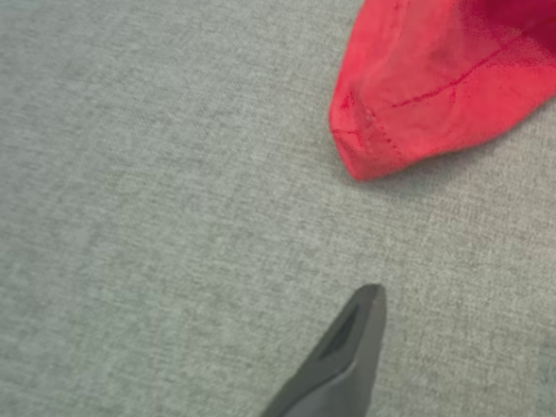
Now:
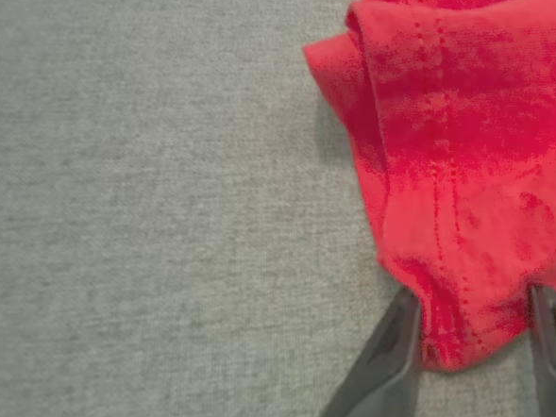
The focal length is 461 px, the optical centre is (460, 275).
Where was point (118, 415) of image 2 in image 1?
out of view
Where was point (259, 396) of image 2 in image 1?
out of view
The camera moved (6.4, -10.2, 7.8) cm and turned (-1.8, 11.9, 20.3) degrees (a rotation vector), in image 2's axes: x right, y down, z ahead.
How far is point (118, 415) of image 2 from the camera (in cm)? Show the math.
In image 1: out of view, so can't triangulate
Estimated depth ~ 8.6 cm
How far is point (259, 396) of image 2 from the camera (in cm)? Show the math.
In image 1: out of view, so can't triangulate
Estimated depth ~ 9.2 cm
